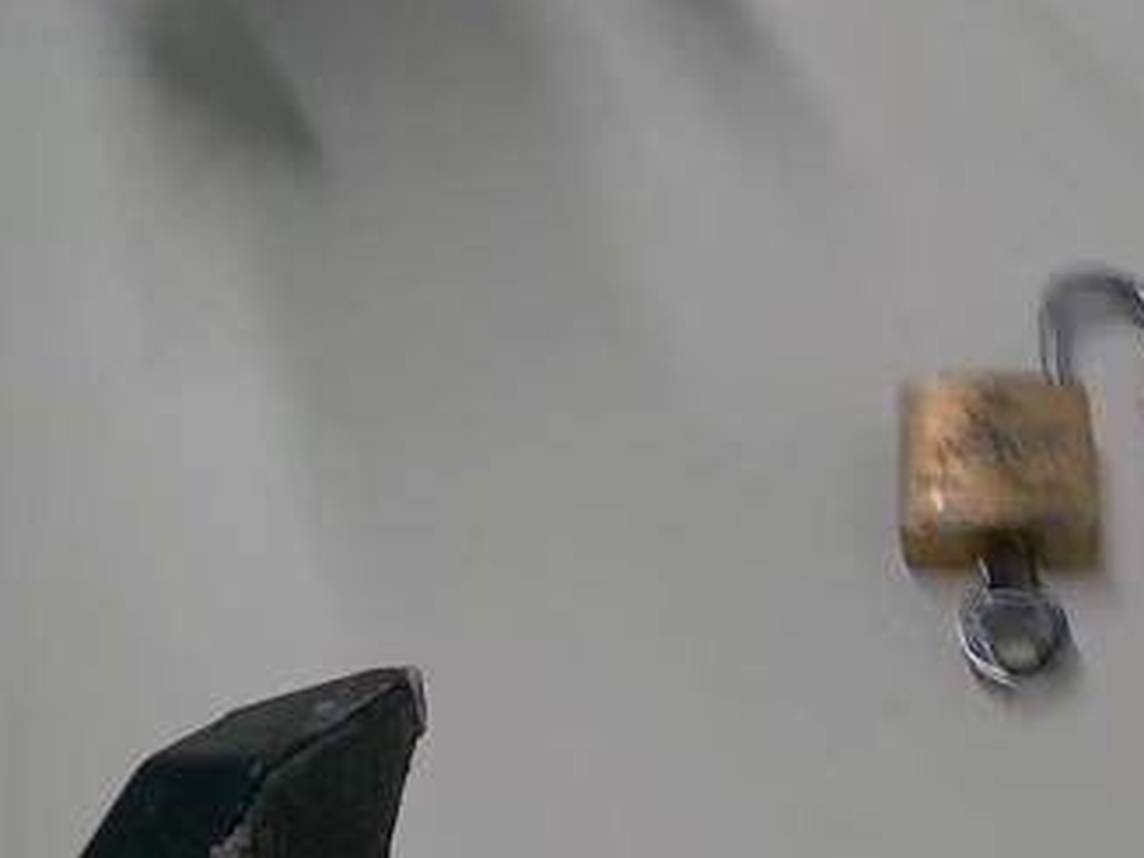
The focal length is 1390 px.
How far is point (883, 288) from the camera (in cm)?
19.6
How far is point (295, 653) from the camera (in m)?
0.168
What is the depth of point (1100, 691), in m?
0.161
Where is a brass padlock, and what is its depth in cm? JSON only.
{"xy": [998, 443], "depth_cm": 17.1}
